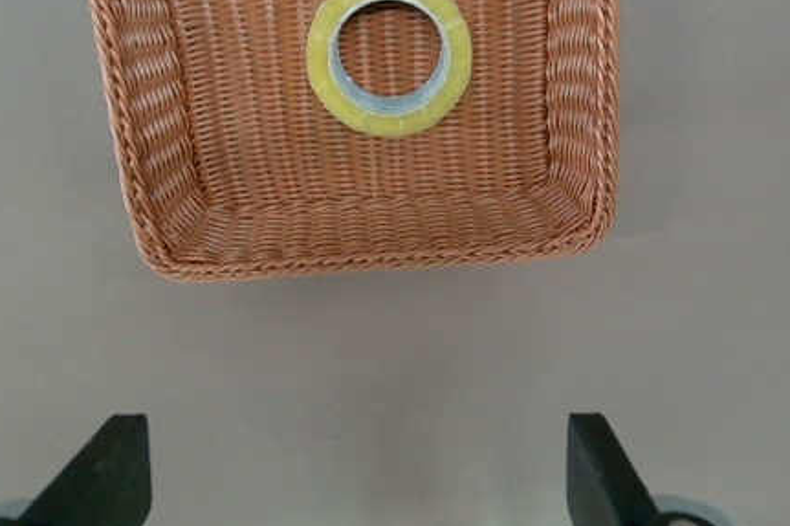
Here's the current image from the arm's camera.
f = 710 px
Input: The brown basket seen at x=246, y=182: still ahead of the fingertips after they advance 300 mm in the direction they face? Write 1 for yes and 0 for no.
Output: 1
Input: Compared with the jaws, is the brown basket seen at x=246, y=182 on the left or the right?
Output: Left, I think.
